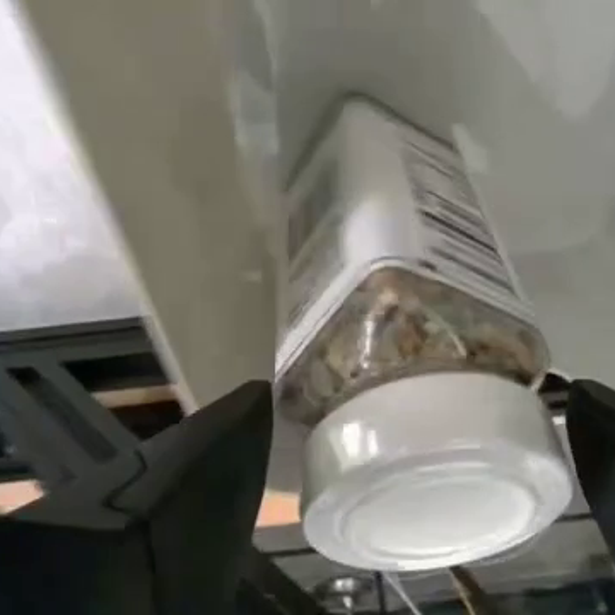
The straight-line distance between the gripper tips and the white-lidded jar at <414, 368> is 2.0 cm.
